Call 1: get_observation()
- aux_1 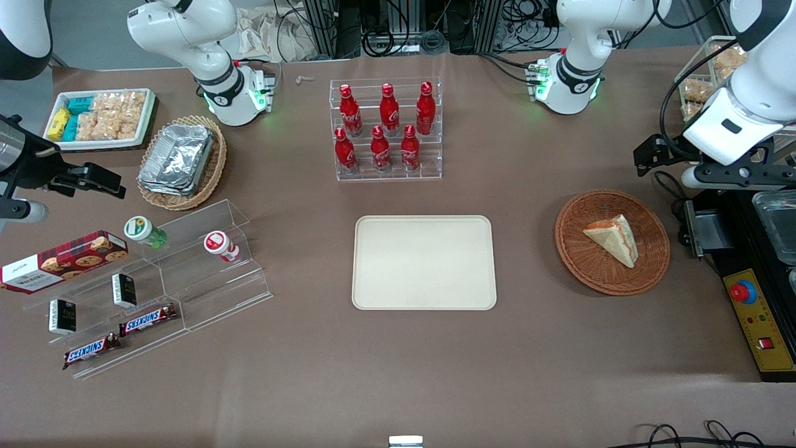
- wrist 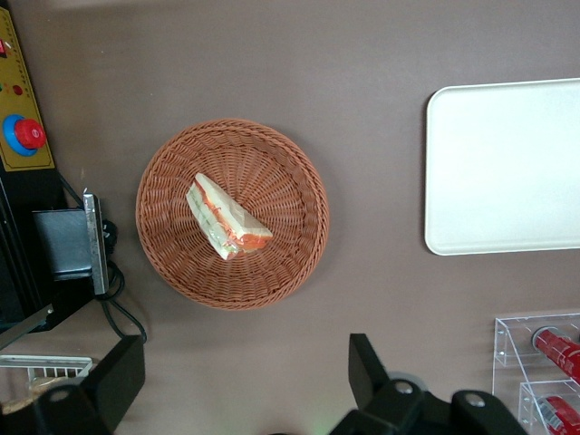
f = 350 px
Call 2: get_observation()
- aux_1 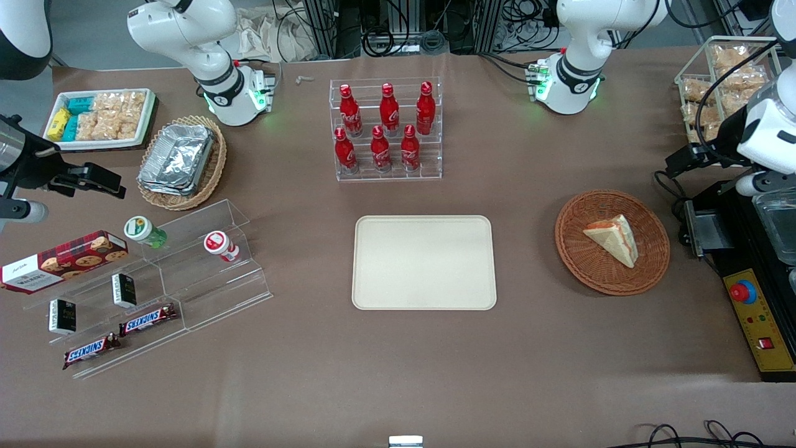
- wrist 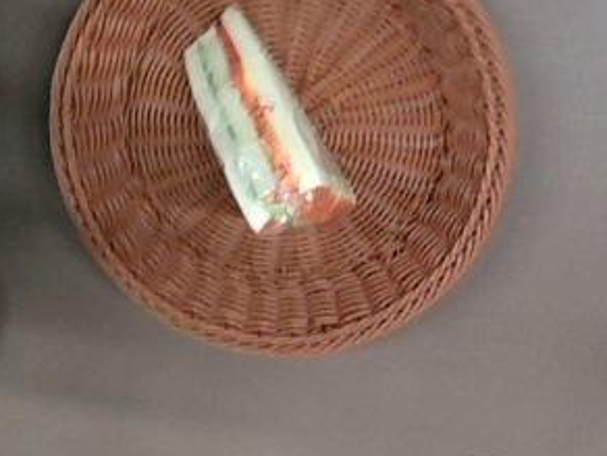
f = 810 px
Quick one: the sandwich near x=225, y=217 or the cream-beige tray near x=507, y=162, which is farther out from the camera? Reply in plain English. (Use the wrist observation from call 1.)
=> The cream-beige tray is further.
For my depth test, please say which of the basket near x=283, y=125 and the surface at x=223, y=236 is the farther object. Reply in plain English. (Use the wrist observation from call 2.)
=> The surface at x=223, y=236 is further away.
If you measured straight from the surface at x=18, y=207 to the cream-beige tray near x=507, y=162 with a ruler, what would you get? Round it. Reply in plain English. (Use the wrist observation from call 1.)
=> roughly 73 centimetres
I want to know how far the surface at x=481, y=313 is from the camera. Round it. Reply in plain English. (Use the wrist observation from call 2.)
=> Somewhere near 59 centimetres.
